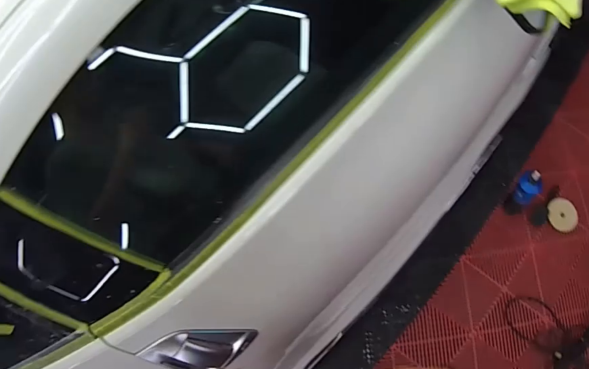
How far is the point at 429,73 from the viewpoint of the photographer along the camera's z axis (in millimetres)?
702

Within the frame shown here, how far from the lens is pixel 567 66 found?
1594 millimetres

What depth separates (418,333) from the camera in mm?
1349

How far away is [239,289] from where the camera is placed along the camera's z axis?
652 mm

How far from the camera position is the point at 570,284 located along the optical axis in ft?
4.082

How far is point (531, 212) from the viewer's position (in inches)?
54.70

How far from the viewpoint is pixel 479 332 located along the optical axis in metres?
1.273
